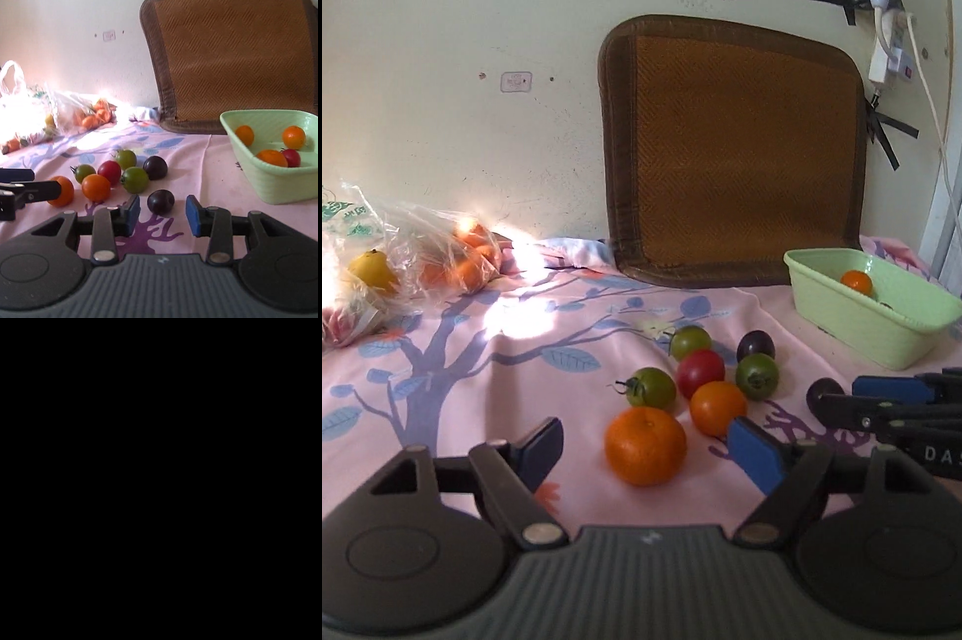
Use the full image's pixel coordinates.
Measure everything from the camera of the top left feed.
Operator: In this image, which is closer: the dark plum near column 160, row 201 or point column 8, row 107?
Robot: The dark plum near column 160, row 201 is nearer the lens.
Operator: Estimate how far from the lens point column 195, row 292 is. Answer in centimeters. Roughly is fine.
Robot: Roughly 4 cm.
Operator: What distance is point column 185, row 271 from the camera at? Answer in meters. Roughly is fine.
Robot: Close to 0.05 m.
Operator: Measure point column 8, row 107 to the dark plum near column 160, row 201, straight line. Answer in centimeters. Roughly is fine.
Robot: Just about 44 cm.
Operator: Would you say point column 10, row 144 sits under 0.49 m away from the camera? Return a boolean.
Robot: True
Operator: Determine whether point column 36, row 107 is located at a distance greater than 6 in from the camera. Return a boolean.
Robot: True
